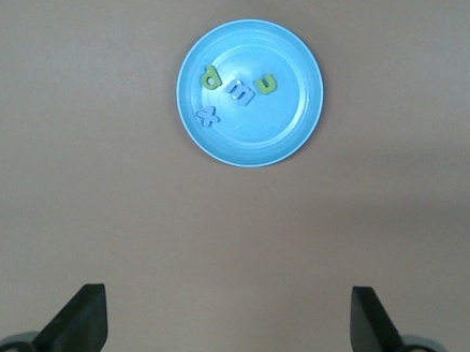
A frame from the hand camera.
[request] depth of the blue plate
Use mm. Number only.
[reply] 591
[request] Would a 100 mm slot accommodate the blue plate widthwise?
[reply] No.
